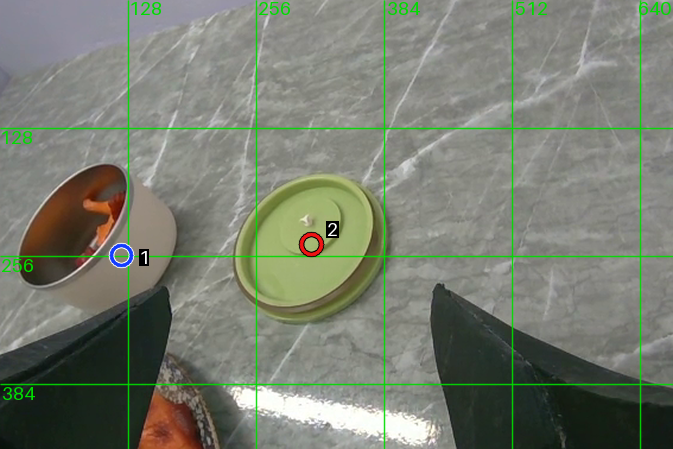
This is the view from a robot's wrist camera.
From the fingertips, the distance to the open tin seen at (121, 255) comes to 0.236 m.
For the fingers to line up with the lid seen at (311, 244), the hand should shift 0.002 m right.
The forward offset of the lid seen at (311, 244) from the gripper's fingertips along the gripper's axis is 0.122 m.
